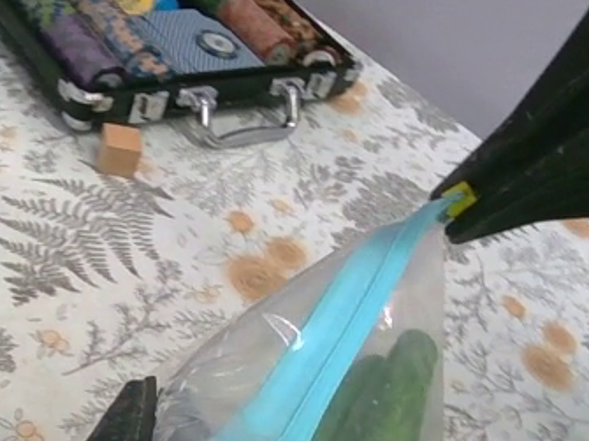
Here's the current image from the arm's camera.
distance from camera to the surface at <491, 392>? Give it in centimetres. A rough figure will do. 52 centimetres
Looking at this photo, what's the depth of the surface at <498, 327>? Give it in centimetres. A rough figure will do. 58 centimetres
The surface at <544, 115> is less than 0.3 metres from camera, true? Yes
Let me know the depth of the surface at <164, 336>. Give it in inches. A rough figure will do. 17 inches
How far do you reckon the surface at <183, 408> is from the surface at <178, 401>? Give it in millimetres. 5 millimetres
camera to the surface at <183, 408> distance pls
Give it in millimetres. 119 millimetres
